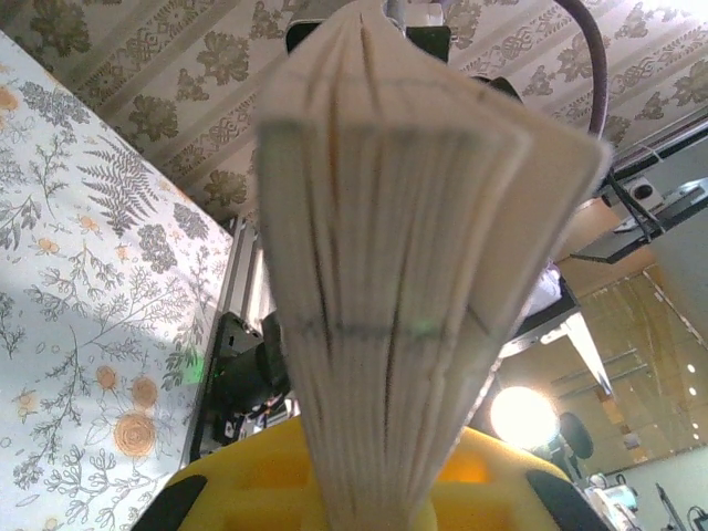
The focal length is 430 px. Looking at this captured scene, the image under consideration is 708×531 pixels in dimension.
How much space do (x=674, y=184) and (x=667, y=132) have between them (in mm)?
88

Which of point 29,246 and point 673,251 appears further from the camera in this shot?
point 673,251

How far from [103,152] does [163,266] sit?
0.511 ft

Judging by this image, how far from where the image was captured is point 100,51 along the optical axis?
1.785 ft

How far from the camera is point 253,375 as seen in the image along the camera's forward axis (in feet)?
1.51

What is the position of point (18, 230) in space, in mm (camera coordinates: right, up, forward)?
(-297, 31, 373)

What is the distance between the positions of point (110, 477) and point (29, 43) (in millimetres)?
531

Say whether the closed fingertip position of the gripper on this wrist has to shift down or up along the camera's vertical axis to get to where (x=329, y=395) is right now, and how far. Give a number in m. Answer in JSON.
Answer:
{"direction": "up", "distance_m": 0.017}

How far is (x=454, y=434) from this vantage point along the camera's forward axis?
0.06 m

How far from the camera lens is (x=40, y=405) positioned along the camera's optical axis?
0.32 m

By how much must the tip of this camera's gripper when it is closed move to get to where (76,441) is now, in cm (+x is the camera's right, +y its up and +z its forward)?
(-22.0, -10.2, 23.7)

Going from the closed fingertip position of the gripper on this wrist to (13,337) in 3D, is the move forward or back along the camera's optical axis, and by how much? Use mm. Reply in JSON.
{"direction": "forward", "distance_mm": 235}

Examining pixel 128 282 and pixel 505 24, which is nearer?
pixel 128 282

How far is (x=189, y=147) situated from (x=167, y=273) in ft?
0.74

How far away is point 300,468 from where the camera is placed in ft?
0.23

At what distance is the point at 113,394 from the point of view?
1.231 ft

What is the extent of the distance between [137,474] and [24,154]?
0.32m

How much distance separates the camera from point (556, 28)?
575 millimetres

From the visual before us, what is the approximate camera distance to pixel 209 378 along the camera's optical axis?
477 millimetres

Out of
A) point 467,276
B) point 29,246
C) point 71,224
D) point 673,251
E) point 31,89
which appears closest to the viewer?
point 467,276

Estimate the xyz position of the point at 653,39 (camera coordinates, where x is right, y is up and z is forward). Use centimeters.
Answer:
(41.2, 31.6, 59.4)

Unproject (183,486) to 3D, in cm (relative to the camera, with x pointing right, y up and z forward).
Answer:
(-2.5, -3.1, 6.1)

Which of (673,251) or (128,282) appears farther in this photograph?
(673,251)

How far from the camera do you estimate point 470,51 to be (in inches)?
23.07

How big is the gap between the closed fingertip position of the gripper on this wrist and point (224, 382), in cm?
41.6

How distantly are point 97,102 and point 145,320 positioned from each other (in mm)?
340

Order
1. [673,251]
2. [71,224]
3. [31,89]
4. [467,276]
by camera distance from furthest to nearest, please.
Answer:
[673,251] > [31,89] > [71,224] > [467,276]
